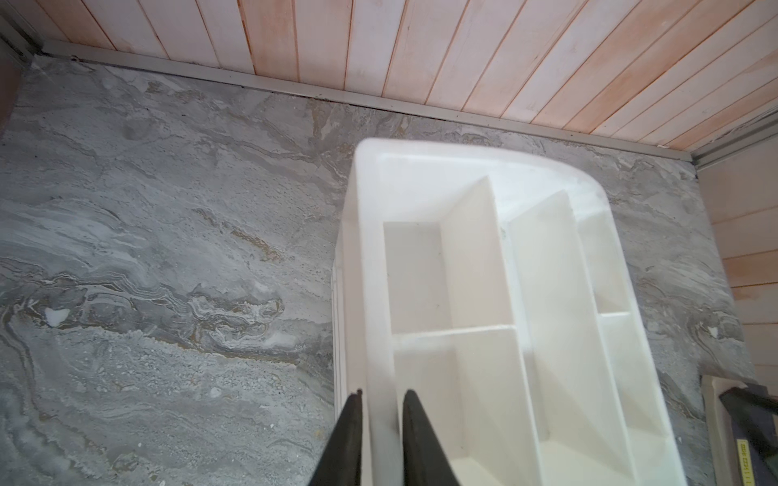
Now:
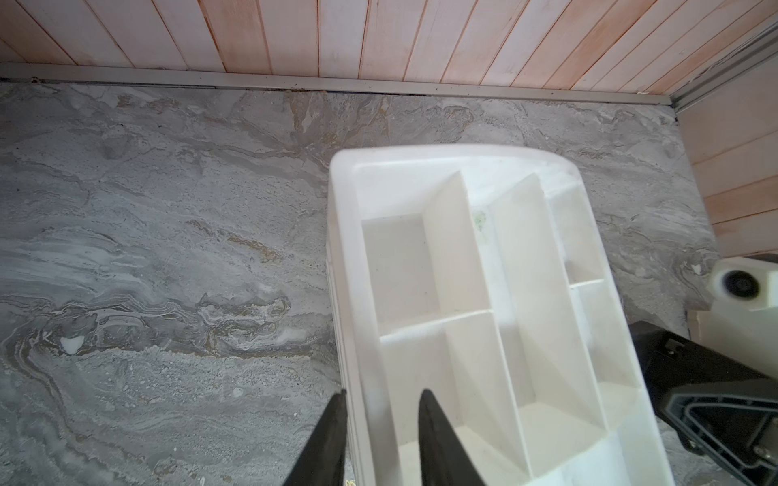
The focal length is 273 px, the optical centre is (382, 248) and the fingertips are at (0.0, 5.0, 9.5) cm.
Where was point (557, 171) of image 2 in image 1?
[587, 191]
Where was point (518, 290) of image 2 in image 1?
[537, 316]
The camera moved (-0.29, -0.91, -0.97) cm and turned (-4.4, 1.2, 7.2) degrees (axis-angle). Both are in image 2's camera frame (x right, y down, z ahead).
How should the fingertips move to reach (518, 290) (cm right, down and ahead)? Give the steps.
Match in image 1: (537, 316)
Lens distortion: small, but non-square pixels can throw off triangulation
Depth by eye ~ 19.2 cm
Right of the camera ~ 9.6 cm
Down from the camera ~ 2.8 cm
Offset = (right, down, depth) - fingertips = (9.6, 2.8, 19.2) - (0.0, 5.0, 9.5) = (9.6, -2.2, 9.7) cm
Would closing now pinch that exact spot? no
